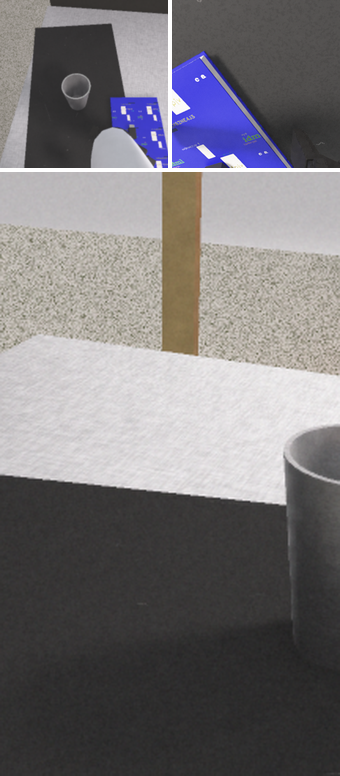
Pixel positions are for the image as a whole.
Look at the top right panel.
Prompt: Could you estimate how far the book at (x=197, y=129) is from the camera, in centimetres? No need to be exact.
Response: 15 cm

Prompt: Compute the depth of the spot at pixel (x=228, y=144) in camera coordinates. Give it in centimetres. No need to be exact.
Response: 16 cm

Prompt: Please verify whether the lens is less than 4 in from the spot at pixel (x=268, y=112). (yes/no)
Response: No

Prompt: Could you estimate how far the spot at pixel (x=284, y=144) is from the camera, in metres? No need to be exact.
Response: 0.17 m

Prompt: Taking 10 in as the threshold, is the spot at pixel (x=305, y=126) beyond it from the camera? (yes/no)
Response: No

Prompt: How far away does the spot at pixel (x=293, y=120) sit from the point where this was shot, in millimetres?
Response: 152 mm

